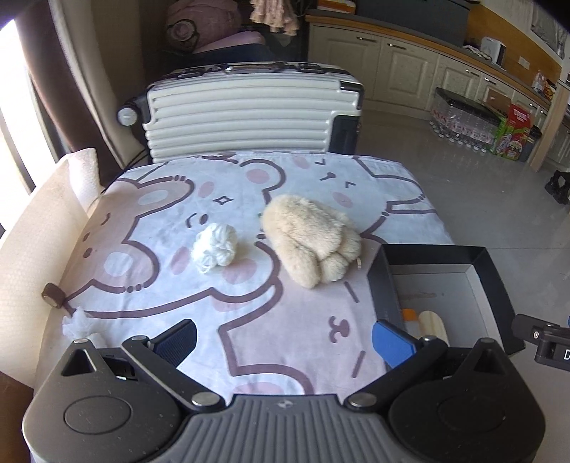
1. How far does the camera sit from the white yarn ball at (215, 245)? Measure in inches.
It's 14.1 inches away.
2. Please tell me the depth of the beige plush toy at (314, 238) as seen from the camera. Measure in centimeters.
About 34.6 centimeters from the camera.
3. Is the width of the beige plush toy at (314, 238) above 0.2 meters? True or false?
false
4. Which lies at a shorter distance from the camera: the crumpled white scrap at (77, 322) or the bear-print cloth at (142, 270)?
It's the crumpled white scrap.
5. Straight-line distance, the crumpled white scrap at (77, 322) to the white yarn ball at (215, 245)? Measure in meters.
~0.229 meters
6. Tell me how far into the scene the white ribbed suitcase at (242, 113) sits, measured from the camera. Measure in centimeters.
The white ribbed suitcase at (242, 113) sits about 49.8 centimeters away.
